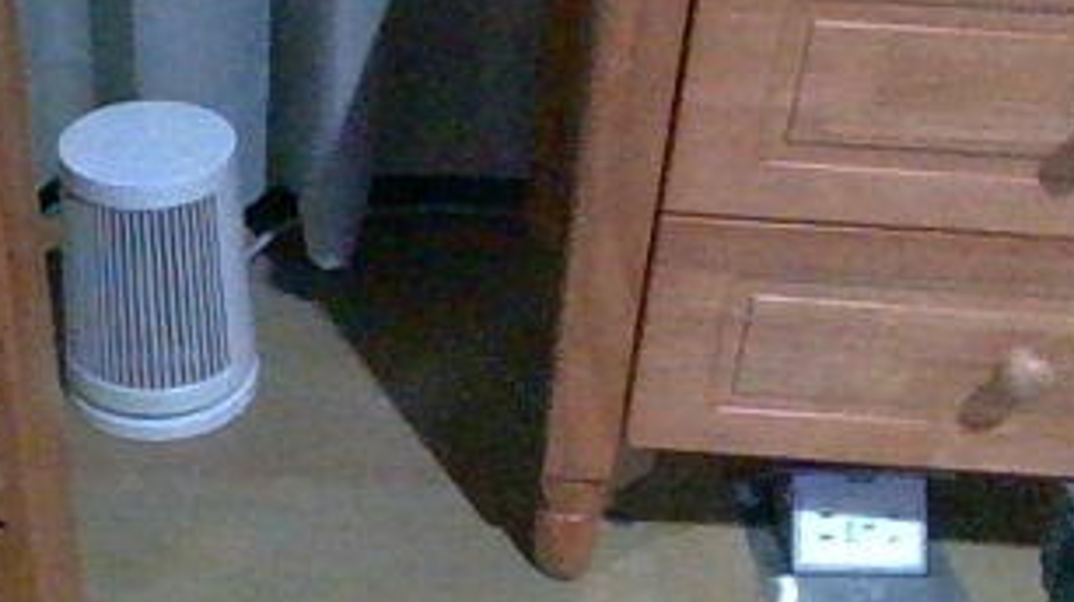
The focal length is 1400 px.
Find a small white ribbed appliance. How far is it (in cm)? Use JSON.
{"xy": [162, 344], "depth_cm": 87.7}
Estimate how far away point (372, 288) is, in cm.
107.1
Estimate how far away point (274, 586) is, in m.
0.815
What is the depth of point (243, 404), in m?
0.946
